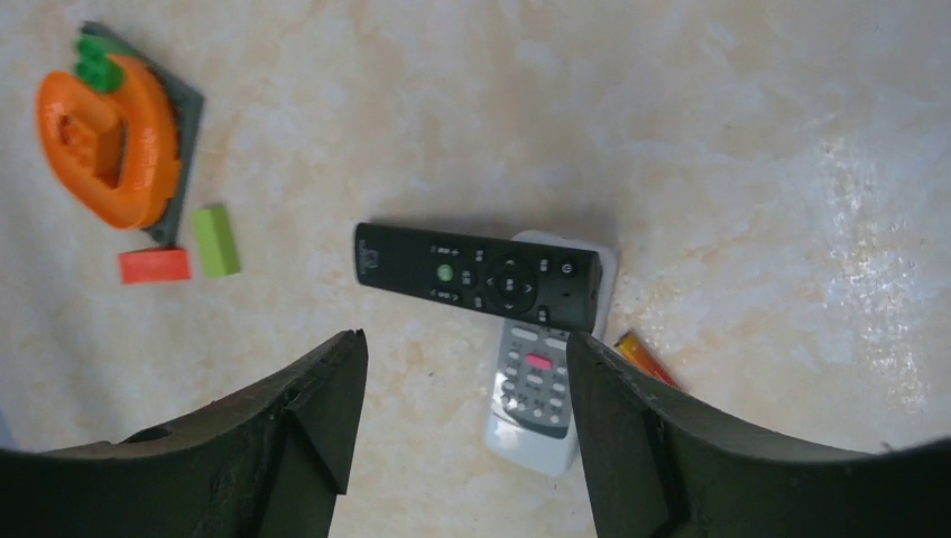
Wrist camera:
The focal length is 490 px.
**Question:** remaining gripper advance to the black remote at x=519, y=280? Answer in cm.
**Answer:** 7

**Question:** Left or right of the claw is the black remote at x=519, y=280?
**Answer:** right

